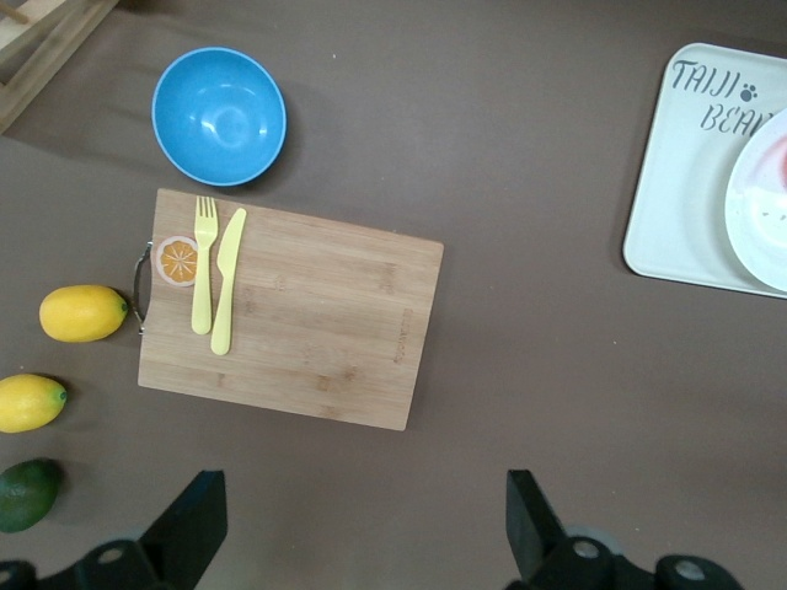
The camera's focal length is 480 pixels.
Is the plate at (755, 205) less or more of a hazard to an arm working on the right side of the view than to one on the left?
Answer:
more
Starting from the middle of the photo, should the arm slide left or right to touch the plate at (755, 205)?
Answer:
right
